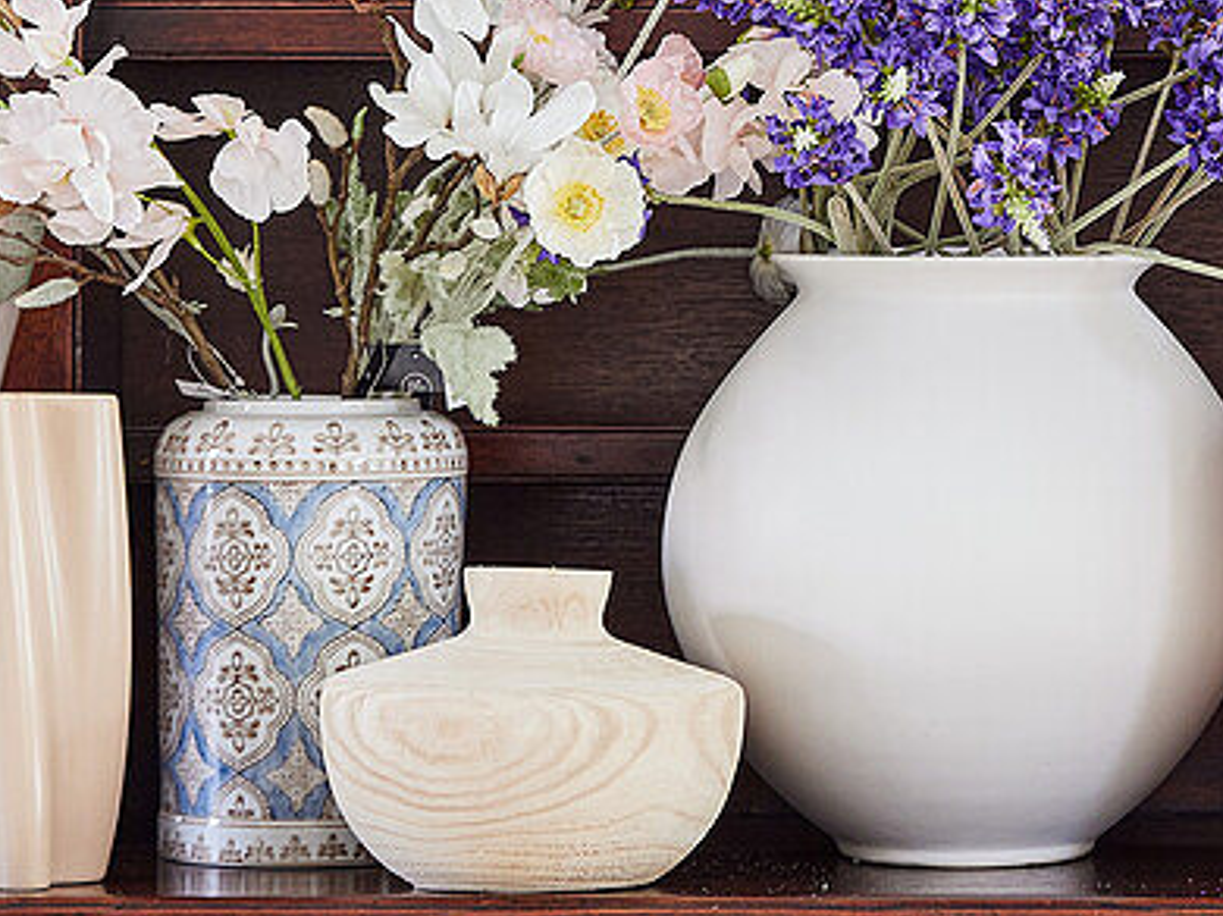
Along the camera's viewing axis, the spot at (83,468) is 154 centimetres out.
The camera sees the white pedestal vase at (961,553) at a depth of 158 centimetres.
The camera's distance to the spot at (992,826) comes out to 161 centimetres.
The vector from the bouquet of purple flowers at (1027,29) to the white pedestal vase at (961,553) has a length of 21 centimetres.
